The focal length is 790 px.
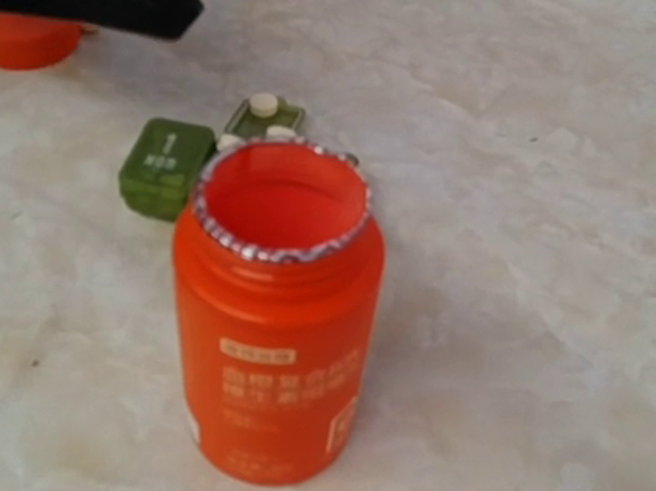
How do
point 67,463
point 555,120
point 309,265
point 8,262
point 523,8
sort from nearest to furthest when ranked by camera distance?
point 309,265, point 67,463, point 8,262, point 555,120, point 523,8

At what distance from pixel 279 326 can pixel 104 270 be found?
13.6cm

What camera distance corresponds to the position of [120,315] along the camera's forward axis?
28.0 cm

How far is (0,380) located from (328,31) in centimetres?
25.1

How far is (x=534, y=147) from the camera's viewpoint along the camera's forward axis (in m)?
0.36

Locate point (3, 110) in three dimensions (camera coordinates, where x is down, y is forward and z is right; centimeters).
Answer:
(-6.1, 35.0, -15.0)

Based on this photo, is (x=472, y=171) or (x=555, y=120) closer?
(x=472, y=171)

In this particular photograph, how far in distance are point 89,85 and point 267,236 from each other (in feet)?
0.68

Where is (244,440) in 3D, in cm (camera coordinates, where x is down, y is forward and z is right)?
(5.5, 21.9, -2.4)

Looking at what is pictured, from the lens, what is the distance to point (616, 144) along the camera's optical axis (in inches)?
14.67

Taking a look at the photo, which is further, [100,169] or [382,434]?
[100,169]

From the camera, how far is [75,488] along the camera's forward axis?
23.5 centimetres

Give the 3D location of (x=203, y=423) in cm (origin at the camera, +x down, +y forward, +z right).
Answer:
(5.1, 22.4, -3.6)

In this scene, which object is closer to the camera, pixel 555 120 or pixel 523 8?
pixel 555 120

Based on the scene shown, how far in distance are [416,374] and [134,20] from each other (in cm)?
15.1

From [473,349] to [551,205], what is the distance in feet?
0.30

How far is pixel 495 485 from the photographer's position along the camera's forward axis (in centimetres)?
24.7

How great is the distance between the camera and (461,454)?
25.4cm

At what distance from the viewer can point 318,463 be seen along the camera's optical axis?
9.38 inches

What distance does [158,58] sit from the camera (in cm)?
38.6

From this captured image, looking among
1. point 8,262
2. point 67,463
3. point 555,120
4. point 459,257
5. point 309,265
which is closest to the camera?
point 309,265

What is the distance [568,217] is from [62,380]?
0.706 ft

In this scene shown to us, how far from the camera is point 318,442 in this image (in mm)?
226
